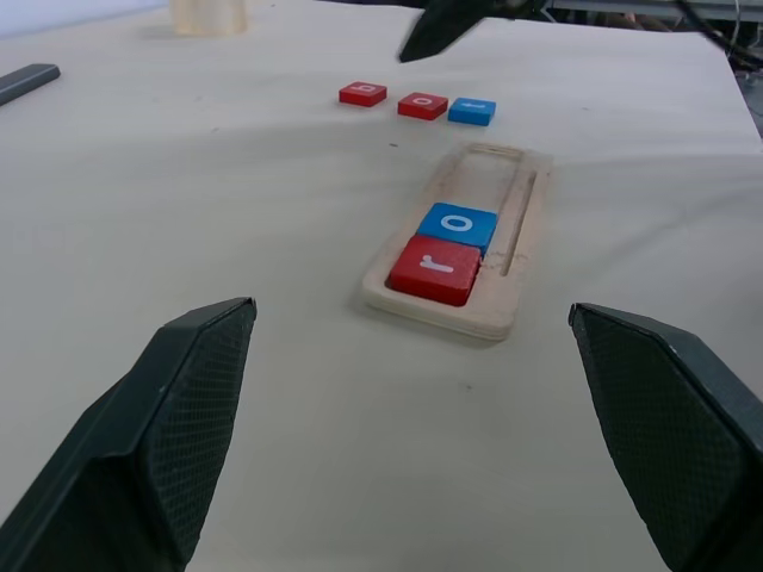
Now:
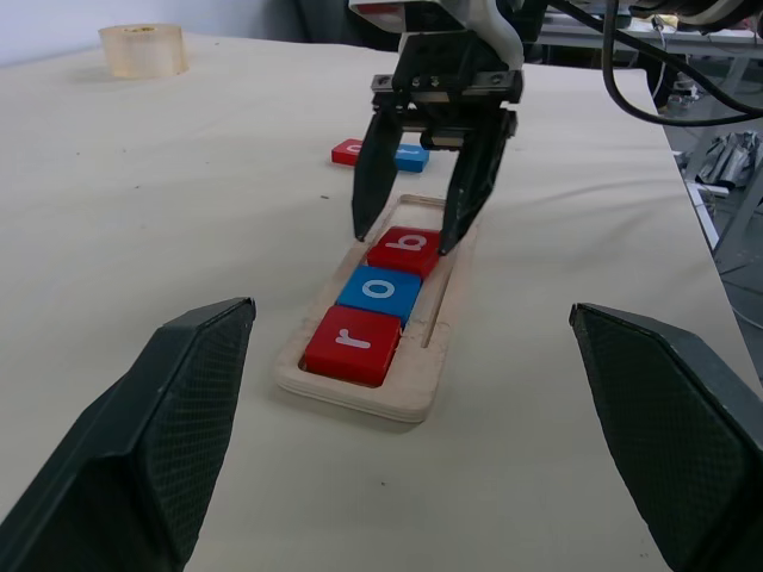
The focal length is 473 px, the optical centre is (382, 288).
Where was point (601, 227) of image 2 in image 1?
[673, 180]
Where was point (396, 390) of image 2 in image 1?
[478, 310]
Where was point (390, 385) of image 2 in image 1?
[473, 306]
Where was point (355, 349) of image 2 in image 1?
[439, 273]
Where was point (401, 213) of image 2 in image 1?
[470, 161]
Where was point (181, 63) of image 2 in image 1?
[243, 22]
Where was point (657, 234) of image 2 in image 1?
[733, 189]
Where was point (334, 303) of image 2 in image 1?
[415, 233]
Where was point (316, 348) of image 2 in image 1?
[401, 270]
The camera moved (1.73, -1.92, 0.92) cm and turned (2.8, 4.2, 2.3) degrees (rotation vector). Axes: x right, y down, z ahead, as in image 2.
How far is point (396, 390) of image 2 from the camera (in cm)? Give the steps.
Match in image 1: (478, 310)
Lens distortion: small
Corrected for the turn = (478, 310) rotated by (-2.8, -4.2, -2.3) degrees = (444, 330)
Shift in y = 330 - 390 = -60 px
Pixels from centre = 330 - 288 = 42 px
Depth = (focal length × move down - pixels from centre × move ahead) / shift = (473 × (-1.92) - 42 × 0.92) / (-60) = (-908.16 - 38.64) / (-60) = -946.8 / (-60) = 15.8 cm
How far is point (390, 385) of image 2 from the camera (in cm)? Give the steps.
Match in image 1: (473, 306)
Lens distortion: small
Corrected for the turn = (473, 306) rotated by (-2.8, -4.2, -2.3) degrees = (439, 326)
Shift in y = 326 - 385 = -59 px
Pixels from centre = 326 - 288 = 38 px
Depth = (focal length × move down - pixels from centre × move ahead) / shift = (473 × (-1.92) - 38 × 0.92) / (-59) = (-908.16 - 34.96) / (-59) = -943.12 / (-59) = 16.0 cm
